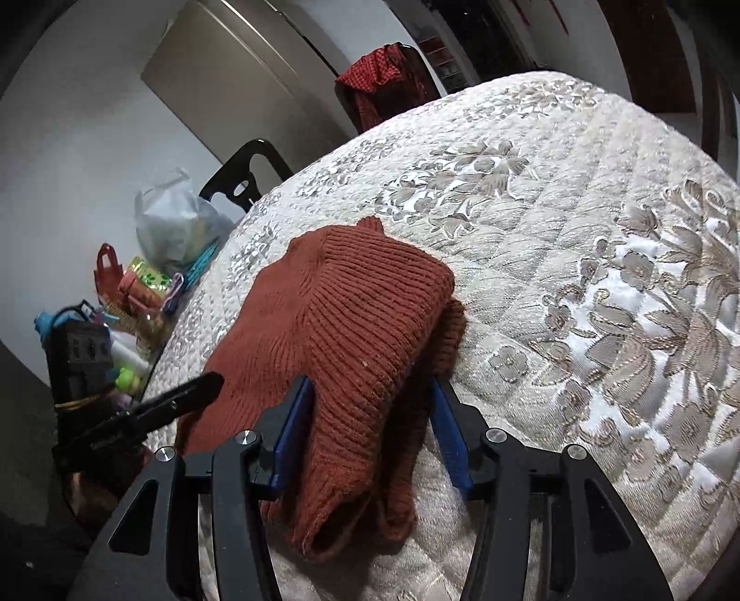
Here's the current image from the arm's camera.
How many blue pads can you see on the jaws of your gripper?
There are two blue pads.
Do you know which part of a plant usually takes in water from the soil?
The roots
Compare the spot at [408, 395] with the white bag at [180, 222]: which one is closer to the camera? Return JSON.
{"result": "spot at [408, 395]"}
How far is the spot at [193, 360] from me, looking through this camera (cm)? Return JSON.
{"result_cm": 32.6}
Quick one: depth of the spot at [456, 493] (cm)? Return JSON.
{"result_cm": 9.0}
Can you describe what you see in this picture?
A rust-red ribbed knit garment lies bunched up between gripper jaws on a cream quilted floral cover, with a white plastic bag, assorted clutter and chairs in the background.
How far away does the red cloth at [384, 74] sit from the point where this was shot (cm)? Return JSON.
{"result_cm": 71.2}
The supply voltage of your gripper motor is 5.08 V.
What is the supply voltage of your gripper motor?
My gripper motor's supply voltage is 5.08 V.
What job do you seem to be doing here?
Handling or folding a knitted garment
